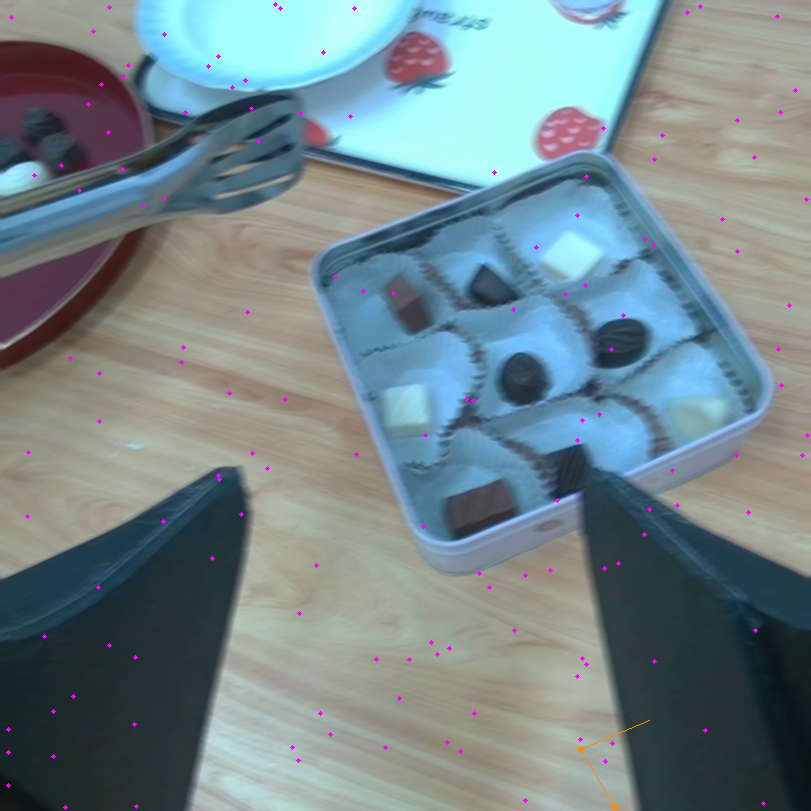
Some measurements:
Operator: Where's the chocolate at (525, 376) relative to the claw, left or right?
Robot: right
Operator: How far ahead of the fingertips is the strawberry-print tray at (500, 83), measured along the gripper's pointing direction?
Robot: 418 mm
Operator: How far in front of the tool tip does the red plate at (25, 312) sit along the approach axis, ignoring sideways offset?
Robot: 262 mm
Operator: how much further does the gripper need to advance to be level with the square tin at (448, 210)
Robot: 261 mm
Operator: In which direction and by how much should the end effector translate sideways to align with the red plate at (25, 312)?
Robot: left: 254 mm
